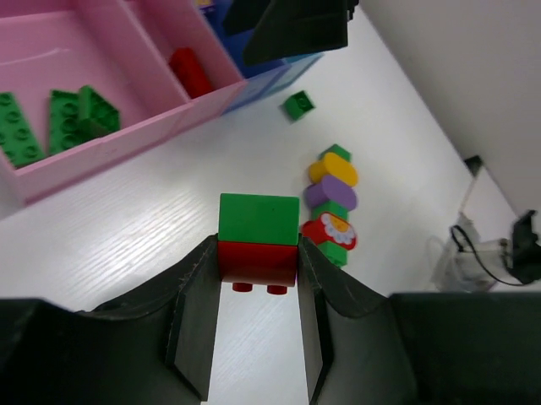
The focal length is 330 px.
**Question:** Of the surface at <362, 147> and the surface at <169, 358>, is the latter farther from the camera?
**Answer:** no

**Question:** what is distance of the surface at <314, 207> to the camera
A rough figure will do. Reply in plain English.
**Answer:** I'd say 43 centimetres.

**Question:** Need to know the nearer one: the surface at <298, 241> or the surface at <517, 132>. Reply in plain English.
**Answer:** The surface at <298, 241>, it seems.

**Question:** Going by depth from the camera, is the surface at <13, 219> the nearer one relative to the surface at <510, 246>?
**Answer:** yes

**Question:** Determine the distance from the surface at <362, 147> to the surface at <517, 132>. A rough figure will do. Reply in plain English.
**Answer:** Approximately 40 centimetres.

